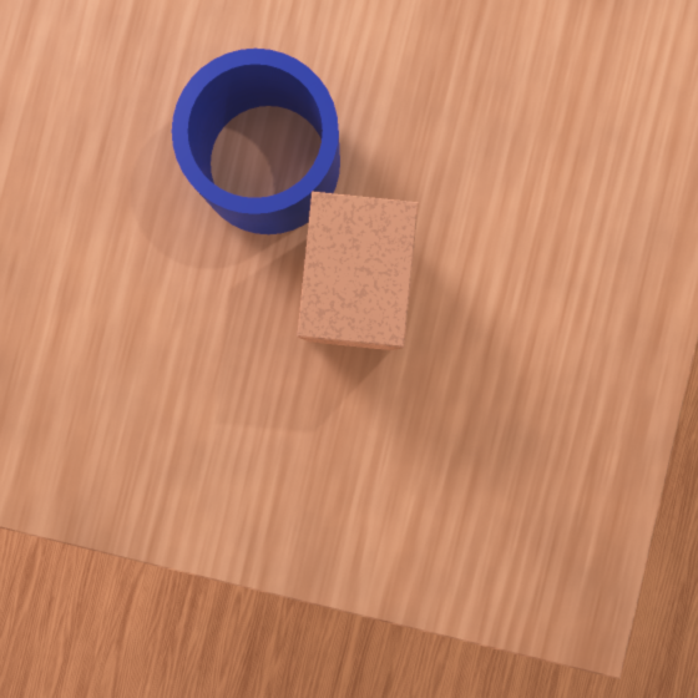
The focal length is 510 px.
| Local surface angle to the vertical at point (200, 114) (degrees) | 0 deg |
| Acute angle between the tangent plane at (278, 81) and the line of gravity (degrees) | 0 deg |
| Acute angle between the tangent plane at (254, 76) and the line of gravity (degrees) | 0 deg |
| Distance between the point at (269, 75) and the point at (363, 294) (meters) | 0.150 meters |
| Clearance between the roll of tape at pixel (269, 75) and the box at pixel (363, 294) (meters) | 0.009 meters |
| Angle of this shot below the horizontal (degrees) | 89 deg |
